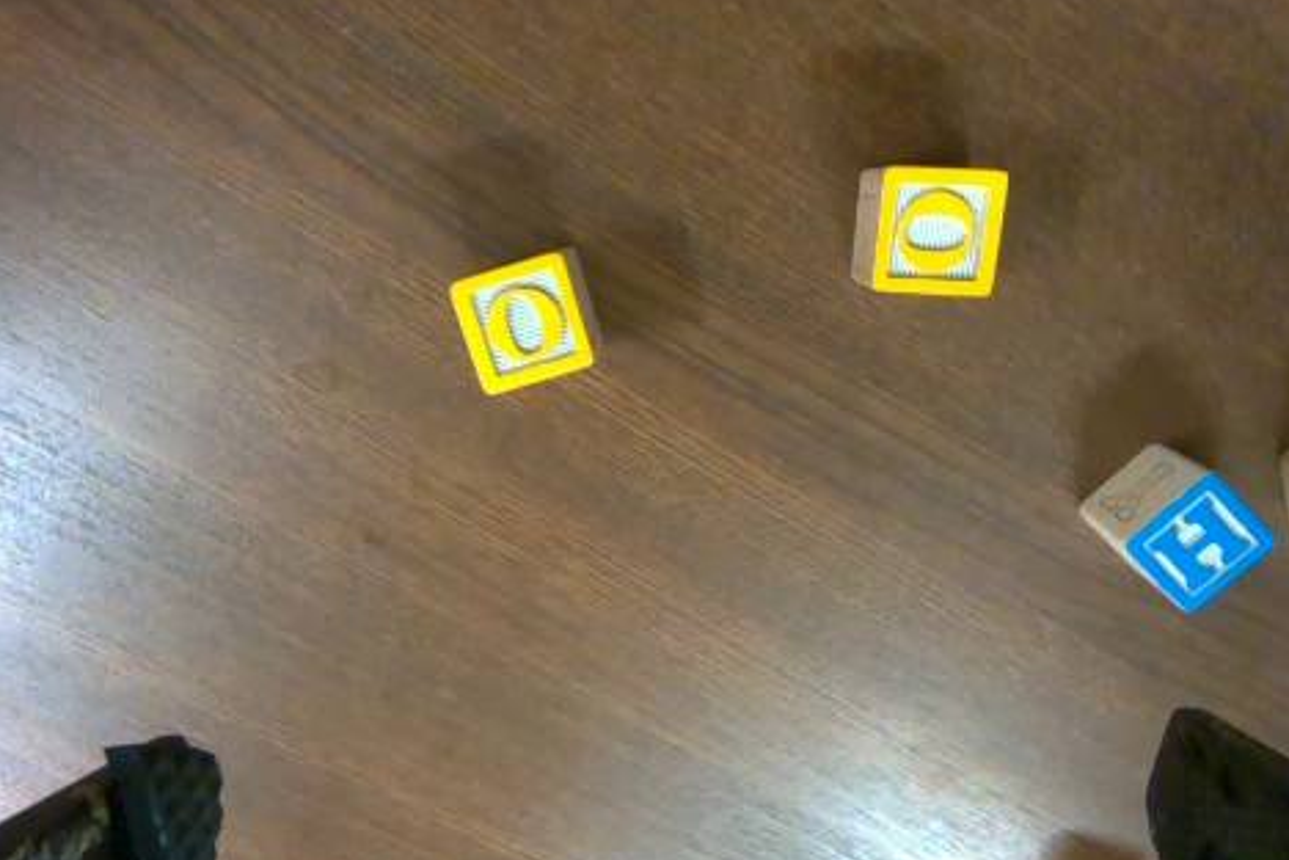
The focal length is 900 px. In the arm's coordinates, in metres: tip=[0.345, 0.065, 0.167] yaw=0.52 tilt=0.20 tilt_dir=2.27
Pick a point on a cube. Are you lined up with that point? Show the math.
Cube: at (1171, 519)
Going straight down, the gripper lands at: (675, 427)
Gap right in the picture: about 0.134 m
Gap up in the picture: about -0.016 m
Picture right, in the arm's axes = (cos(yaw), sin(yaw)) = (cos(0.52), sin(0.52)) = (0.868, 0.497)
Picture up, in the arm's axes = (-sin(yaw), cos(yaw)) = (-0.497, 0.868)
Move = gap right * picture right + gap up * picture up = 0.134 * (0.868, 0.497) + (-0.016) * (-0.497, 0.868) = (0.124, 0.053) m
Goal = tip + move = (0.345, 0.065) + (0.124, 0.053) = (0.469, 0.118) m
Distance to move = sqrt(0.124^2 + 0.053^2) = 0.135 m
Lined up (within 0.02 m)? 0.135 >= 0.02, so no
